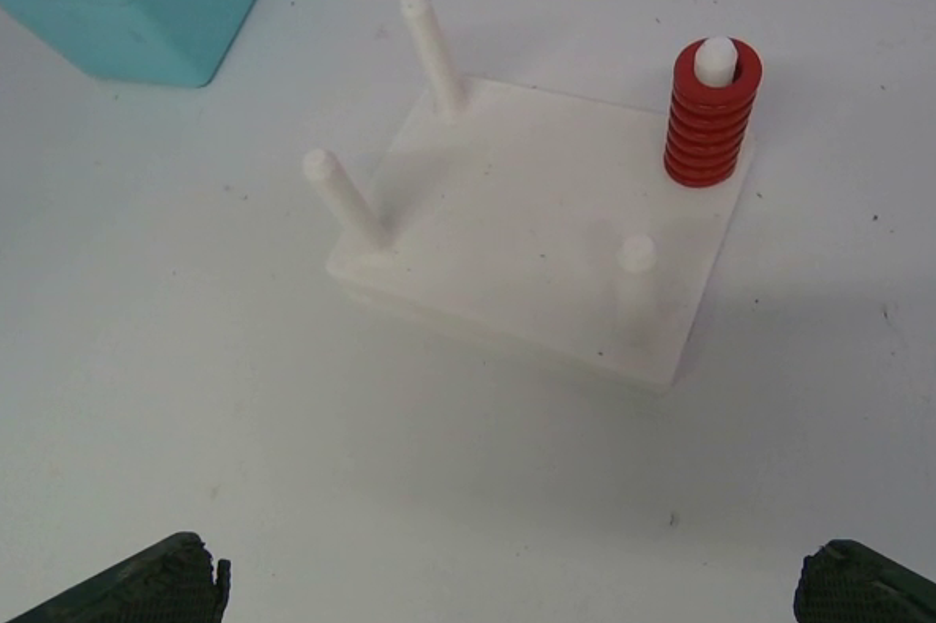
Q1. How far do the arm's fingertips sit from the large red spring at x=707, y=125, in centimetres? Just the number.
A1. 19.9

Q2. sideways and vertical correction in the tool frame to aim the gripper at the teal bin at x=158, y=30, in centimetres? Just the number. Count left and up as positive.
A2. (+17.9, +8.4)

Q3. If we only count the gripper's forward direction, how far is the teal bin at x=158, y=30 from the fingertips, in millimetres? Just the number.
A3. 290

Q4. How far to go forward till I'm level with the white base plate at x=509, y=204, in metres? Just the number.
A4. 0.214

